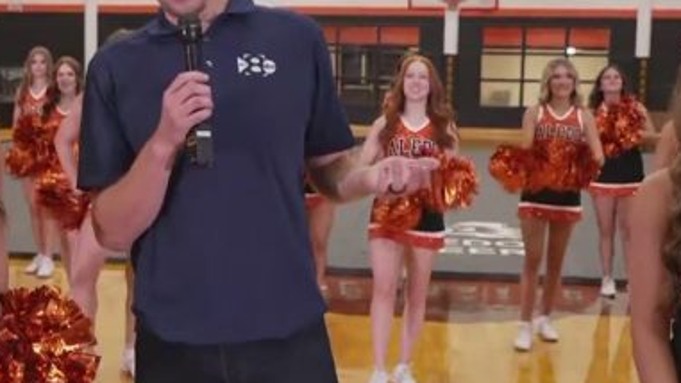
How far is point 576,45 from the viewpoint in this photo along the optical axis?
59.9ft

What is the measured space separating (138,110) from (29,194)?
552 cm

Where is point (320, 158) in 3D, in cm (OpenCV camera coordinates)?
(-4, -7, 201)

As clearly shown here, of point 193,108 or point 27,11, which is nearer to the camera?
point 193,108

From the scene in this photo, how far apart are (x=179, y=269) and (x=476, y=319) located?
14.2 feet

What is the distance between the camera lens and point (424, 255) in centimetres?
458

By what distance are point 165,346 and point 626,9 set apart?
17.4m

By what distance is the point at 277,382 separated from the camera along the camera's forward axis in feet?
5.65

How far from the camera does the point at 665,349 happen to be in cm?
190

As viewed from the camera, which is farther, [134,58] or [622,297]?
[622,297]

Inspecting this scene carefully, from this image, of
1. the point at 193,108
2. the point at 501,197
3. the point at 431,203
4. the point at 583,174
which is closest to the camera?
the point at 193,108

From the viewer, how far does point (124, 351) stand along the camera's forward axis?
4908mm

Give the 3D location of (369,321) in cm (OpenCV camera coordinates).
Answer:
(16, 76, 576)

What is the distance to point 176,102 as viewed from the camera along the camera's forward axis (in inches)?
60.0

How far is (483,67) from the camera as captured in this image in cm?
1874

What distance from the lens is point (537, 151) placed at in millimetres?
5347

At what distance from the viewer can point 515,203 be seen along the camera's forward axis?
10835 mm

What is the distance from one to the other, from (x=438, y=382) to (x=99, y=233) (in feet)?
10.4

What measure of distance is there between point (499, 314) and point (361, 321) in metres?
0.87

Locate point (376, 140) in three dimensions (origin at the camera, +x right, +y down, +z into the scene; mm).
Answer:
(167, -242, 4642)

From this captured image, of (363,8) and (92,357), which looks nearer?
(92,357)

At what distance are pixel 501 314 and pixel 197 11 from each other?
4.58m

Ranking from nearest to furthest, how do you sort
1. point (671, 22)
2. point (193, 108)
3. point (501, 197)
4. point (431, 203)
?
point (193, 108), point (431, 203), point (501, 197), point (671, 22)
